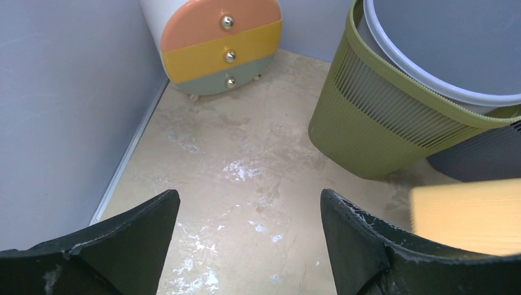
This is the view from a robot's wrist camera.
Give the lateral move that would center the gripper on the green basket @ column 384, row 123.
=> 18.0 centimeters to the right
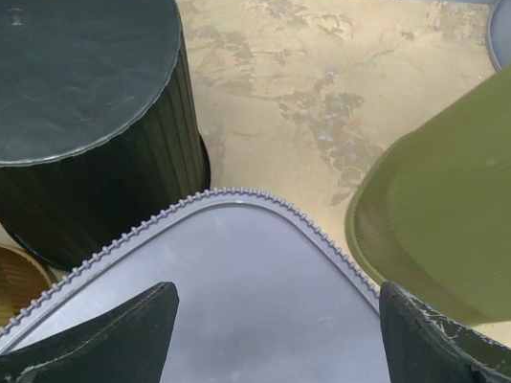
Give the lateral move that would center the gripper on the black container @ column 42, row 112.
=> 13.5 centimeters to the left
